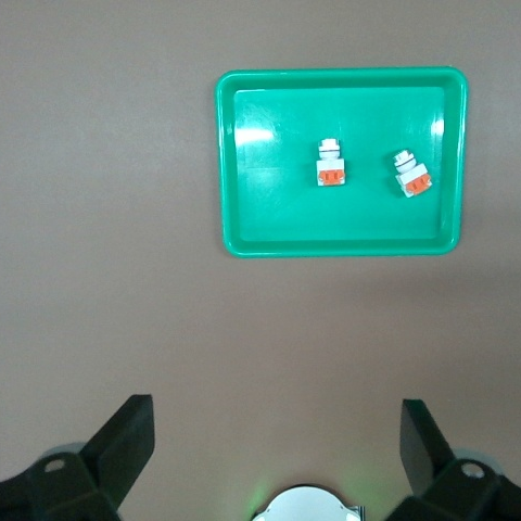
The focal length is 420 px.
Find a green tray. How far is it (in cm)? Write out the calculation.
Pixel: (278, 217)
Opposite edges: (219, 165), (464, 160)
Span in pixels = sqrt((464 - 219)**2 + (165 - 160)**2) = 245 px
Physical span ~ 33.6 cm
Distance from the camera = focal length * physical span / span in pixels = 420 * 33.6 / 245 = 57.6 cm
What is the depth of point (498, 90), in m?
0.580
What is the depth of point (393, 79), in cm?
56.4
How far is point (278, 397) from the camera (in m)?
0.683
